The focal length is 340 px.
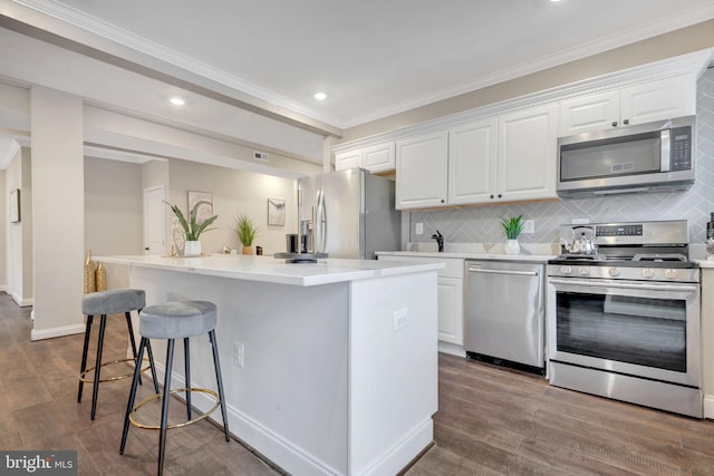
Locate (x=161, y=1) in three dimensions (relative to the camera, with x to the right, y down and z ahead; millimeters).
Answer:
(-1300, -1570, 2287)

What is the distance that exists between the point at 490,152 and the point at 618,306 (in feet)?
5.15

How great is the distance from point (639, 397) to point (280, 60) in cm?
368

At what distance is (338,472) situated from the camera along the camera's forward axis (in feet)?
4.48

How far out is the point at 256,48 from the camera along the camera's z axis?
2865 mm

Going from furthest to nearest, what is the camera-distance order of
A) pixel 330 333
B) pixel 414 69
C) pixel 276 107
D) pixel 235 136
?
pixel 235 136
pixel 276 107
pixel 414 69
pixel 330 333

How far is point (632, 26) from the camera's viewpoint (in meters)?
2.52

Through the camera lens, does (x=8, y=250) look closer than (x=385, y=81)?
No

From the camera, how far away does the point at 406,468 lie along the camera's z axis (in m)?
1.56

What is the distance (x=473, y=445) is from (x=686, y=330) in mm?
1484

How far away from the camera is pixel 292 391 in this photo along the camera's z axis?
1.56 m

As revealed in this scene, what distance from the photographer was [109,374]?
2682 millimetres

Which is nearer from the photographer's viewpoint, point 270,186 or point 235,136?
point 235,136

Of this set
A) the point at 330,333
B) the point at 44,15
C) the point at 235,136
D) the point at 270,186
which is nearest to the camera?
the point at 330,333

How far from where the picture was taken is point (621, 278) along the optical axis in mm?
2227

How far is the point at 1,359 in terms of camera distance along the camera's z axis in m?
2.96

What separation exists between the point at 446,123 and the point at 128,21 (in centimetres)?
271

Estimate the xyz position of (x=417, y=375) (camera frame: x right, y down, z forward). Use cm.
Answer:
(30, 69, 172)

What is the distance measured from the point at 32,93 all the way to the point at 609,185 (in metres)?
5.34

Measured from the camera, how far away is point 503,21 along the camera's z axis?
2488mm

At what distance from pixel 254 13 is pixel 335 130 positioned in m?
2.12

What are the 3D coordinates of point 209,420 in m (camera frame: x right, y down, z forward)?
(-0.85, 1.05, 1.98)

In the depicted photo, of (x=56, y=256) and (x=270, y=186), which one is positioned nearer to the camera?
(x=56, y=256)
